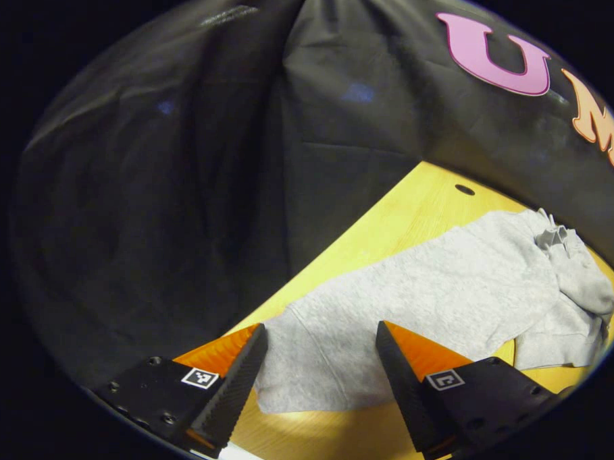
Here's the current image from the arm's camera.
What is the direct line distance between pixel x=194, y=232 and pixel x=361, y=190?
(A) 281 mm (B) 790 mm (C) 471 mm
C
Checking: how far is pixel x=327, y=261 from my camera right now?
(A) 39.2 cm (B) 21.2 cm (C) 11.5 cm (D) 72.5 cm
B
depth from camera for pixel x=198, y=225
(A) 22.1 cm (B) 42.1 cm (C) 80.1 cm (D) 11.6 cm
B
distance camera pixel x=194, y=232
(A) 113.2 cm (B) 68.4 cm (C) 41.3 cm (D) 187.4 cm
C
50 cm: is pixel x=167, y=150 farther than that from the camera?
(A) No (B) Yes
A
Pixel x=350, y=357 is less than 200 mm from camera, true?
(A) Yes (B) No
A
